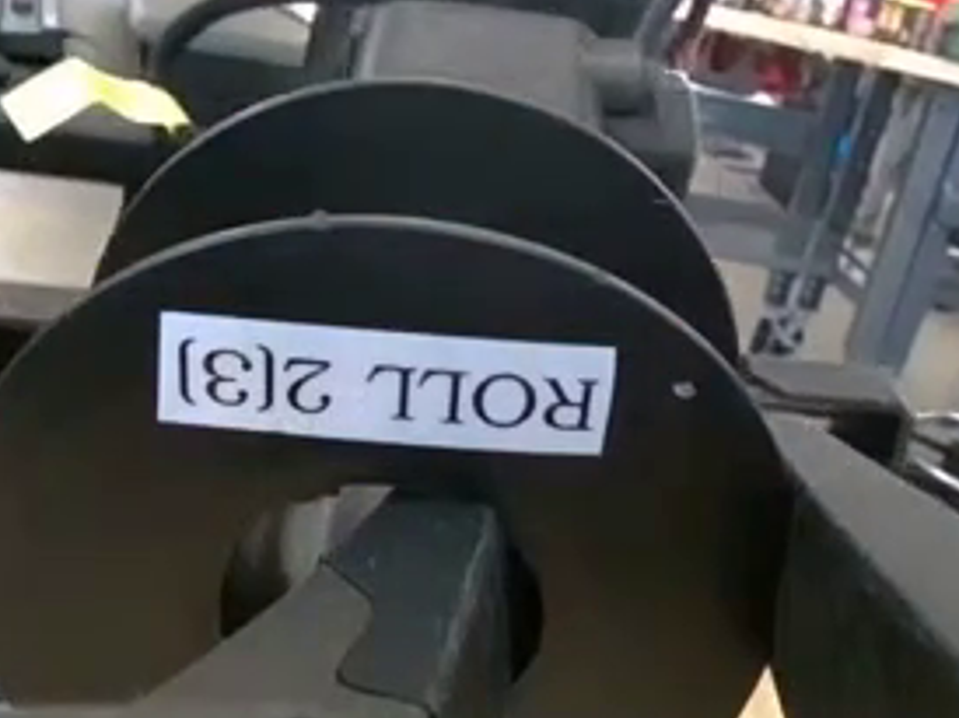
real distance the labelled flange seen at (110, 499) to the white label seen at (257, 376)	16 mm
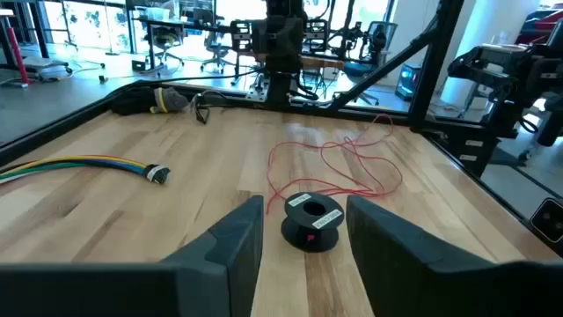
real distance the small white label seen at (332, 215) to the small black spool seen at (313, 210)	25 mm
